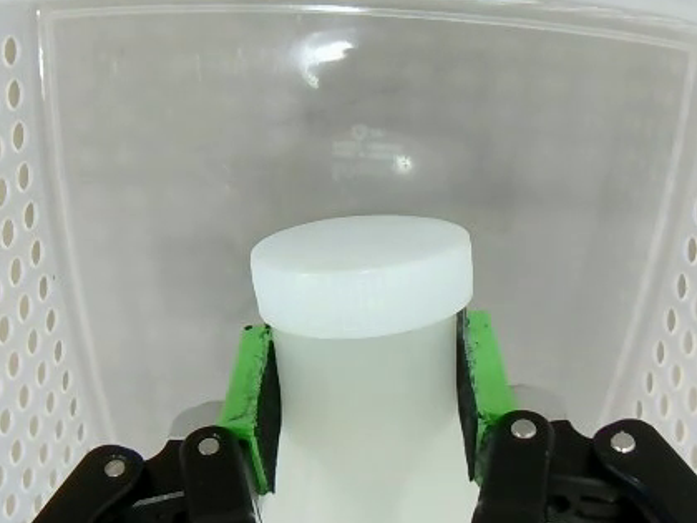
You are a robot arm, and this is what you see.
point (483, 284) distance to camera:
18 cm
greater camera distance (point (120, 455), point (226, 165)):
Point (226, 165)
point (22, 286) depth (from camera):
16 cm
